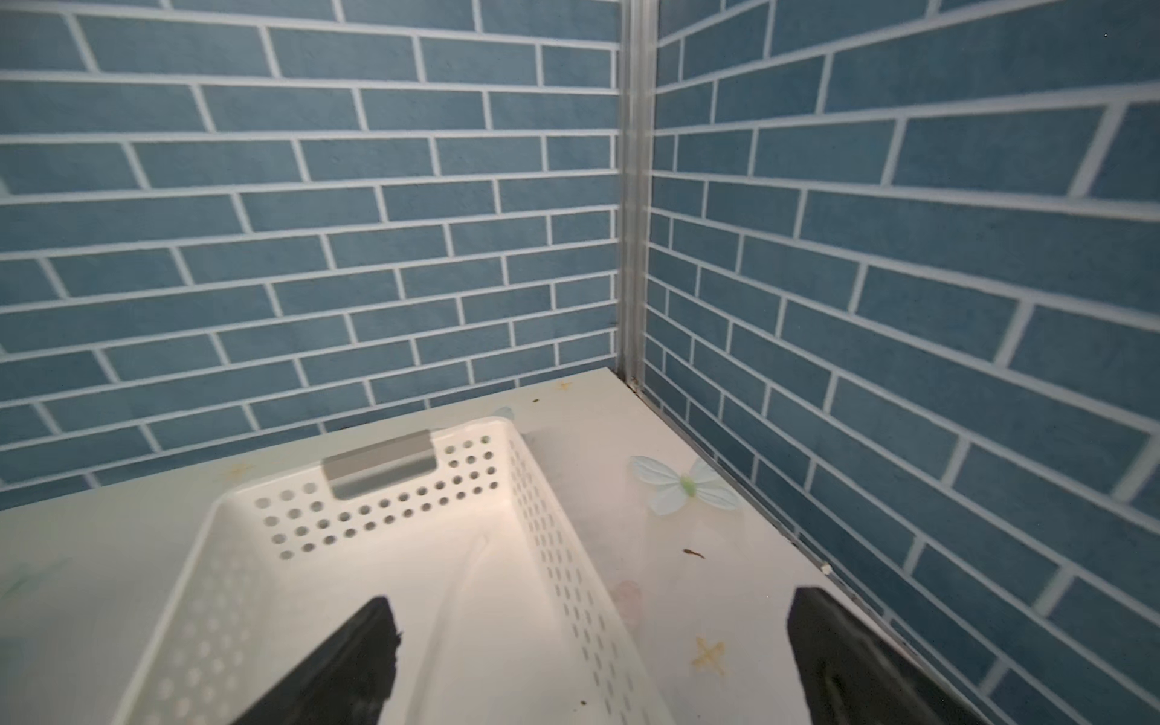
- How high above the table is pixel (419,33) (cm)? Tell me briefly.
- Measured up from the table, pixel (419,33) is at 38.9 centimeters.
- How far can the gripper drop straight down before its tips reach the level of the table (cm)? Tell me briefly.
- The tool tip's height over the table is 19.3 centimeters.
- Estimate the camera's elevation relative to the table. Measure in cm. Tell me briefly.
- The camera is 28.1 centimeters above the table.
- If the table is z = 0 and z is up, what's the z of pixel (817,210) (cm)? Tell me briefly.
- Relative to the table, the height of pixel (817,210) is 23.9 centimeters.
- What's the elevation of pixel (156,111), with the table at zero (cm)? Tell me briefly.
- Pixel (156,111) is 32.8 centimeters above the table.
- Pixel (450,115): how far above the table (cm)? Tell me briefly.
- Pixel (450,115) is 32.4 centimeters above the table.
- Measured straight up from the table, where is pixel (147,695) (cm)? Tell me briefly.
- Relative to the table, the height of pixel (147,695) is 7.8 centimeters.
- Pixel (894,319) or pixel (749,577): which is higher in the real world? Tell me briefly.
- Of pixel (894,319) and pixel (749,577), pixel (894,319) is higher.
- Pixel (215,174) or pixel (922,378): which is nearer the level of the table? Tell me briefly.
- The one that's lower is pixel (922,378).
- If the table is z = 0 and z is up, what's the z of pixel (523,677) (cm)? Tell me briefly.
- Measured up from the table, pixel (523,677) is at 0.0 centimeters.
